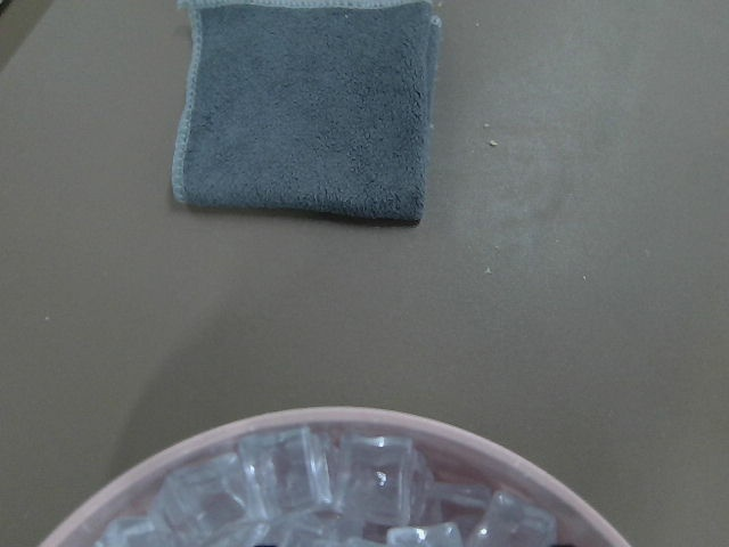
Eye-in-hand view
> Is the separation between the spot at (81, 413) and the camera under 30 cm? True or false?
true
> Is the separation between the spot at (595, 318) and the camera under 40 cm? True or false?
true
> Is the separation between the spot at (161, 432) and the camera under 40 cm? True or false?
true
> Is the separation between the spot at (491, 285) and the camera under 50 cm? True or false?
true
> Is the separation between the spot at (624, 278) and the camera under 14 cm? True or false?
false
